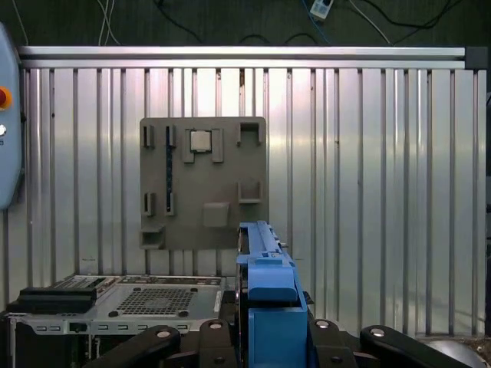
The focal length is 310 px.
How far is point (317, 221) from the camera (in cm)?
51.4
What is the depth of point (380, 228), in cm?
51.5
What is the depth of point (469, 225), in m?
0.517
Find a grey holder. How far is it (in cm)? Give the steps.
Location: (203, 174)
Opposite edges: (204, 118), (204, 248)
Span in the image = 248 - 118 = 130 px
Physical span ≈ 21.5 cm
Distance = focal length × physical span / span in the image = 310 × 21.5 / 130 = 51.3 cm
